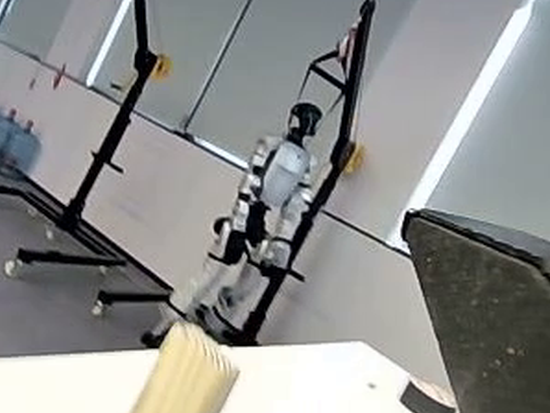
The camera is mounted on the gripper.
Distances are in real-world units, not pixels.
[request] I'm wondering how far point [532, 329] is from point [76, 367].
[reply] approximately 64.6 centimetres
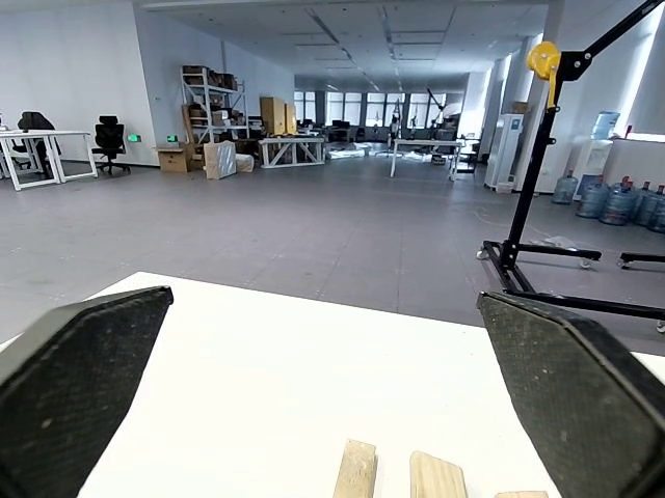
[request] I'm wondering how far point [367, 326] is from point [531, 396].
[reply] approximately 35.8 centimetres
